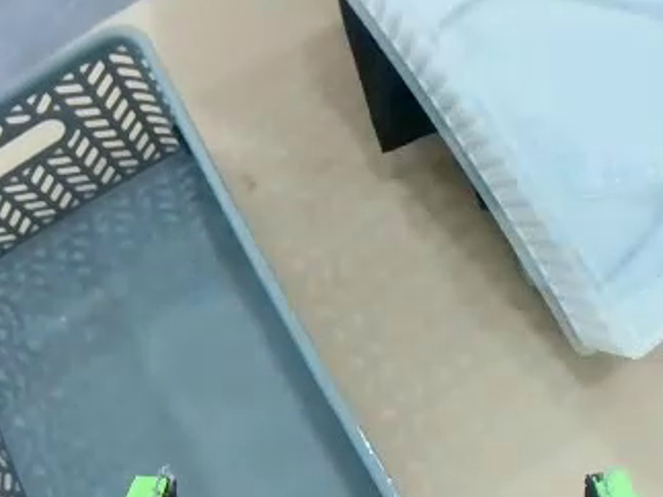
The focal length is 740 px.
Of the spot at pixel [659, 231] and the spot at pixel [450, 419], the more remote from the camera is the spot at pixel [450, 419].
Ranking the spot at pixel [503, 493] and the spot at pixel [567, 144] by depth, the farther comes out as the spot at pixel [503, 493].
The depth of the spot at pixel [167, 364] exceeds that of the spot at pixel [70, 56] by 2.5 inches.
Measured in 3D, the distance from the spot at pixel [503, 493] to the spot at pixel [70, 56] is 13.3 inches.
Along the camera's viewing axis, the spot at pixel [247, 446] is 16.4 inches out.
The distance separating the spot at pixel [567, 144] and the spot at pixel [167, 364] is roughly 10.4 inches.
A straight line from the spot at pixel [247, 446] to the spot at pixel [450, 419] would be 4.6 inches long.
